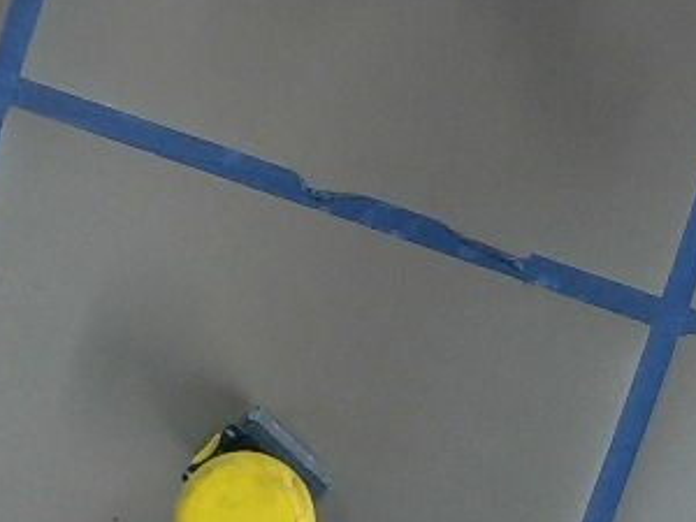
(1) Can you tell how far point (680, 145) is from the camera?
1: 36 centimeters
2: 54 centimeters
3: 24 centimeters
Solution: 1
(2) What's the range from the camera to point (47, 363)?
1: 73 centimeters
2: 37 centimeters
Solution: 2
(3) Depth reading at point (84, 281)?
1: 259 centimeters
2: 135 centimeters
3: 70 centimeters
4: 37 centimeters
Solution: 4
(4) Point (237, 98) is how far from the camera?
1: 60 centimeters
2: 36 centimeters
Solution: 2
